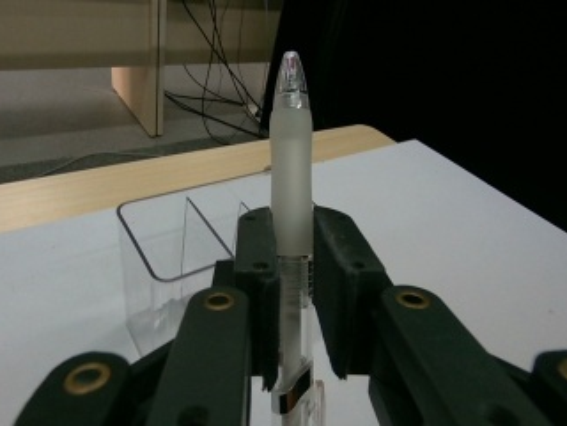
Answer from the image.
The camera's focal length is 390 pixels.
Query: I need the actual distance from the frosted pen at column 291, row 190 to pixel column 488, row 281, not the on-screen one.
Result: Best guess: 358 mm.
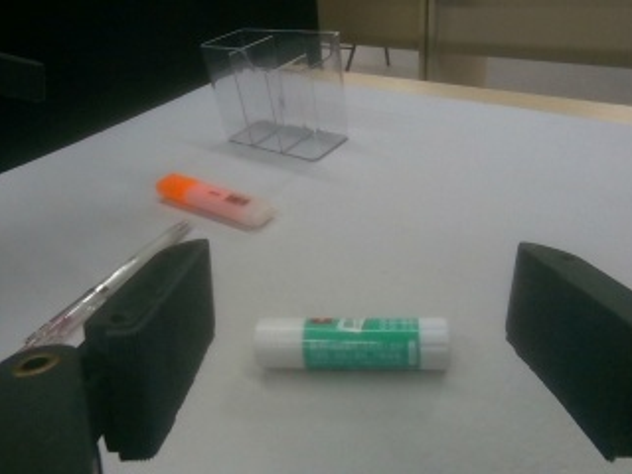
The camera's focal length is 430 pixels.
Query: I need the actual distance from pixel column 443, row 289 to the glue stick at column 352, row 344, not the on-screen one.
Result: Best guess: 81 mm.
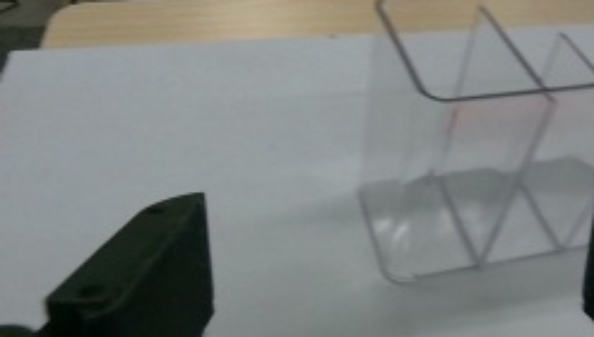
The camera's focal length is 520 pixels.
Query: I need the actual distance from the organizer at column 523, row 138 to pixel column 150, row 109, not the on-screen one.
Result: Best guess: 209 mm.
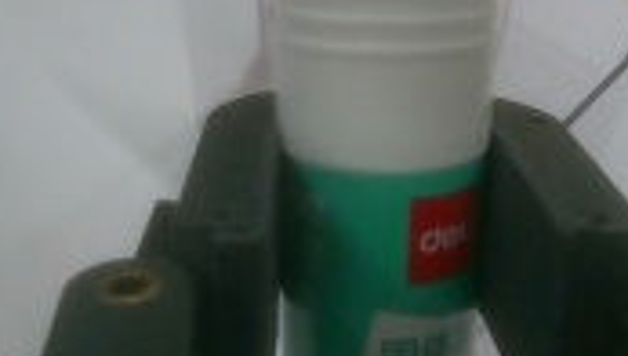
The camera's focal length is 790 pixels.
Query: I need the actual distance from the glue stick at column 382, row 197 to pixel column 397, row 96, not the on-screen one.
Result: Best guess: 10 mm.
